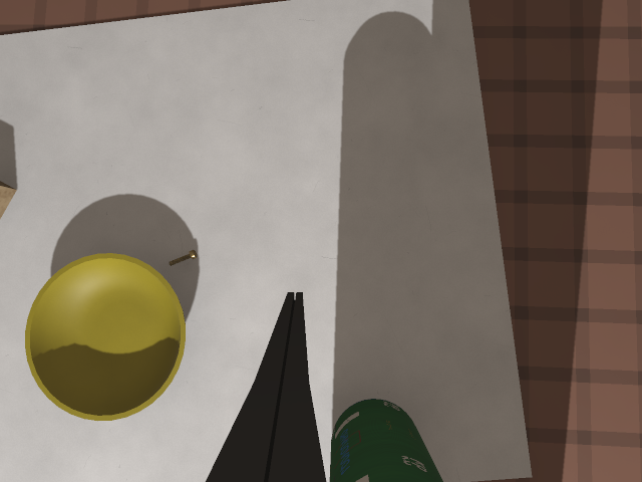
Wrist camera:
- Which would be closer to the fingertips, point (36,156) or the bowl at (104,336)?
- The answer is the bowl.
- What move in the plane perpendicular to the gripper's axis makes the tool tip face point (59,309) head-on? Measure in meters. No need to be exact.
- Correction is 0.15 m left and 0.06 m down.
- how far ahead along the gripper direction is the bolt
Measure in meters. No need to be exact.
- That'd be 0.11 m.
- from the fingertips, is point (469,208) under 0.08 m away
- nope
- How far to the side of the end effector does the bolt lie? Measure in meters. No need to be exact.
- My estimate is 0.08 m left.
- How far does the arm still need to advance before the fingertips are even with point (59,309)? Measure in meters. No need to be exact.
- Roughly 0.09 m ahead of the tips.
